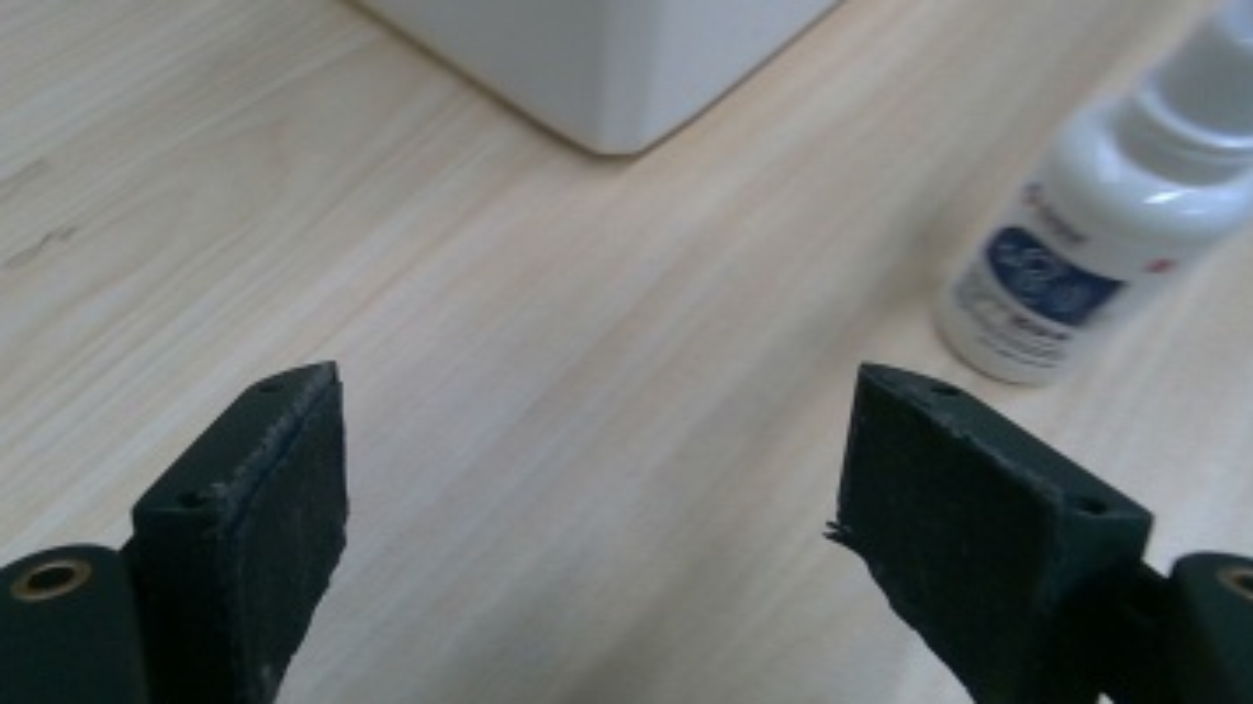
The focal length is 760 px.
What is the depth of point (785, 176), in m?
0.189
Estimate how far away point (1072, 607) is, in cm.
6.9
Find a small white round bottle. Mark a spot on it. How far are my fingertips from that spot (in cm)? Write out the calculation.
Where the fingertips would meet: at (593, 411), depth ~ 11.4 cm
Small white round bottle: at (1149, 183), depth ~ 11.5 cm
Ahead = object depth - fingertip depth = 11.5 - 11.4 = 0.1 cm
Right of the fingertips ~ 8.5 cm
Down from the fingertips ~ -3.4 cm
Distance = sqrt(ahead**2 + right**2 + down**2) = sqrt(0.1**2 + 8.5**2 + (-3.4)**2) = 9.2 cm
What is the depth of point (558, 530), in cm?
14.6
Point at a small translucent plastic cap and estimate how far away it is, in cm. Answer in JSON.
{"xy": [1205, 92], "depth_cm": 10.6}
